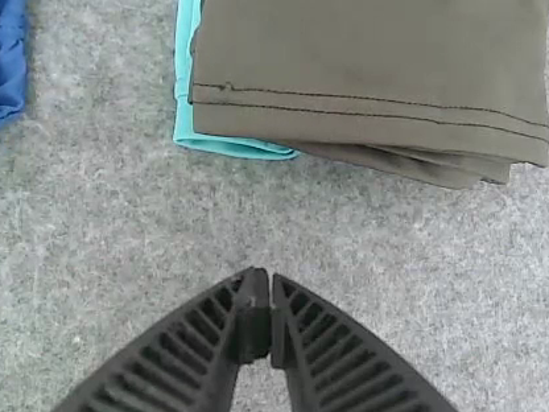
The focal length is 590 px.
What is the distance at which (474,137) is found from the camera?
0.234 metres

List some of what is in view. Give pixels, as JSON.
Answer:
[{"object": "folded teal shirt", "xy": [197, 5]}]

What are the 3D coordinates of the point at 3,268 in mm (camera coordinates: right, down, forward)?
(-107, 25, 246)

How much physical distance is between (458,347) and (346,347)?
192mm

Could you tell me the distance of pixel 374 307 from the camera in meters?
0.274

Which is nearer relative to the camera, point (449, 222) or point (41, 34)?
point (41, 34)

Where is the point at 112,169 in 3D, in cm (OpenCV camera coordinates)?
(-6.8, -1.5, 25.5)

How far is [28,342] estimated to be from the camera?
0.246 m

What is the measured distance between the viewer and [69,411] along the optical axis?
0.088 meters

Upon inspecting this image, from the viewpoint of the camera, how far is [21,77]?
24.5 cm

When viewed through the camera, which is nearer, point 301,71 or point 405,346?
point 301,71

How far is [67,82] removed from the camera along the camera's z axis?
25.4 cm

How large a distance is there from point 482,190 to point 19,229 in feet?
0.686

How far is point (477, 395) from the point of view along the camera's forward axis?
281 millimetres

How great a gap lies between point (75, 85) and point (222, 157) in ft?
0.221

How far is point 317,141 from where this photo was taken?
0.740 ft

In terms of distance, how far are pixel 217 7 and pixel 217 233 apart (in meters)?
0.095

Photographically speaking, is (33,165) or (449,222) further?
(449,222)
